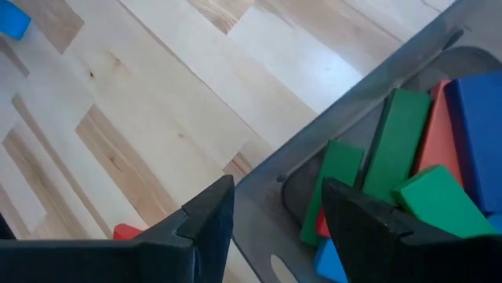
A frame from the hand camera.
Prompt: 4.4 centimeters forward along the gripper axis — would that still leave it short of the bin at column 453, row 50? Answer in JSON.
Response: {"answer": true}

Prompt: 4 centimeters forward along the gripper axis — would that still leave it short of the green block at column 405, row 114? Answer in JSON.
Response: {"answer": true}

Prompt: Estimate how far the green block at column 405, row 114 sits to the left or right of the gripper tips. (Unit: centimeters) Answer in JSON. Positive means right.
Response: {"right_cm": 8.6}

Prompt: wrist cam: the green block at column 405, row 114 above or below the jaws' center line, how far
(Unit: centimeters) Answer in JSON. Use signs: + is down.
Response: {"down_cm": -1.6}

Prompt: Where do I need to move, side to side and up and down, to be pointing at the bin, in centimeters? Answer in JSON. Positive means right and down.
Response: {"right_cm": 12.5, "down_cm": -5.4}

